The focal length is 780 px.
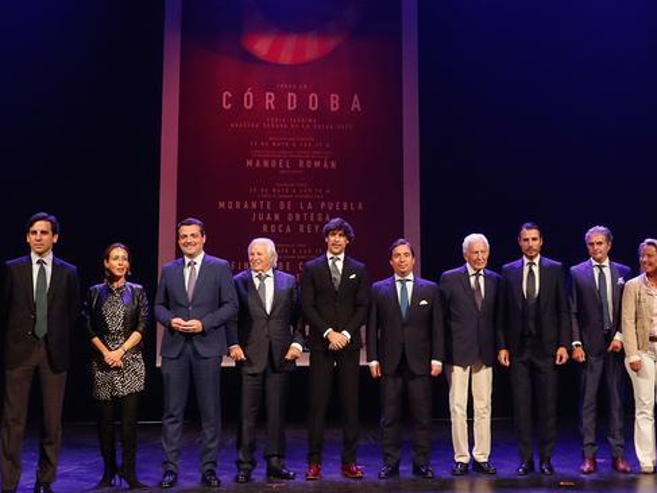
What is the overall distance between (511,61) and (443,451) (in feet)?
12.0

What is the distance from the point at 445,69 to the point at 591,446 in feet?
12.4

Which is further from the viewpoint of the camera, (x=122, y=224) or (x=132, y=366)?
(x=122, y=224)

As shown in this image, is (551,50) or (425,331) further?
(551,50)

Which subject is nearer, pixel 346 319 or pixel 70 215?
pixel 346 319

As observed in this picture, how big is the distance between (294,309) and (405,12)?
3.29 metres

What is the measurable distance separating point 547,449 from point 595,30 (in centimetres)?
431

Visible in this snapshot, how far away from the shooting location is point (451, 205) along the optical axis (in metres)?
7.03

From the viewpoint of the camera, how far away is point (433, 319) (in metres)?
4.68

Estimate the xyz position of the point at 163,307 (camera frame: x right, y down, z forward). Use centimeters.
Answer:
(-93, 35, 454)

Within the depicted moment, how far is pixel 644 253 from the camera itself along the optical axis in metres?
4.66

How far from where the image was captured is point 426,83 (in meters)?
7.05

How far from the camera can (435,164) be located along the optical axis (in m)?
7.03

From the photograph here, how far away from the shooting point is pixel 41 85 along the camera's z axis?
22.9ft

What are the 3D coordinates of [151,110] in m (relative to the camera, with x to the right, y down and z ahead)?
(-1.53, -1.19, 6.98)

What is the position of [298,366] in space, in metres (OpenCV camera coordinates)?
(-0.25, 1.02, 6.69)

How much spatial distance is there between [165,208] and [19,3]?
2.29m

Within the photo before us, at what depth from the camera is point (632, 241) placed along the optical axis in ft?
23.1

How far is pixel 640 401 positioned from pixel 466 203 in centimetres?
287

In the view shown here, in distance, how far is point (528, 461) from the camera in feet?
14.9

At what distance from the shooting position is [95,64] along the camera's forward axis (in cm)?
700
